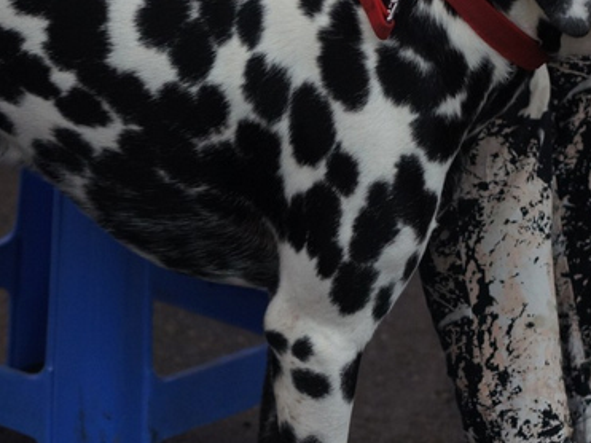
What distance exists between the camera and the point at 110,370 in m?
3.10

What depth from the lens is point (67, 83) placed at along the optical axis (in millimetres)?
2597

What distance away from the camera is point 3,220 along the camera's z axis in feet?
15.7

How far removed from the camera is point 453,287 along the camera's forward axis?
284cm

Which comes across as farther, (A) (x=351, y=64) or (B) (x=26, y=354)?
(B) (x=26, y=354)

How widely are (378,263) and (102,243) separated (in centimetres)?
64

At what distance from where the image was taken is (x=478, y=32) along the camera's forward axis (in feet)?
8.28

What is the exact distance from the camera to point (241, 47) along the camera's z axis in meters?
2.54

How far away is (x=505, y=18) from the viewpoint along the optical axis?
253 cm

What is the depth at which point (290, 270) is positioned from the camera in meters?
2.58

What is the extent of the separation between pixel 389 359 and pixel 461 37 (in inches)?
66.0

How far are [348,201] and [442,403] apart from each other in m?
1.46

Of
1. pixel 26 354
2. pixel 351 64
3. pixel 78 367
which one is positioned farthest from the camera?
pixel 26 354

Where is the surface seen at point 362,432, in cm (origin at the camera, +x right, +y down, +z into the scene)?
(13, 41, 376)

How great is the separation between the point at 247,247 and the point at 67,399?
0.57 meters

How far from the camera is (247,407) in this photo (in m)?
3.40

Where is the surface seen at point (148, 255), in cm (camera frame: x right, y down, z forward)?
(-21, 5, 279)

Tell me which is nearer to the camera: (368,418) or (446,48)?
(446,48)

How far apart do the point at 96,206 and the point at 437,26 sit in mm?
559

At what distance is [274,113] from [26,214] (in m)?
1.21

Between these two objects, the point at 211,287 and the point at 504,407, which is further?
the point at 211,287

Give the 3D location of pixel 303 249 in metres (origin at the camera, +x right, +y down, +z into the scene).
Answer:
(0.01, 0.04, 2.56)

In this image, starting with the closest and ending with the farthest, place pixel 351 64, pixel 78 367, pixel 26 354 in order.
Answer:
pixel 351 64 → pixel 78 367 → pixel 26 354
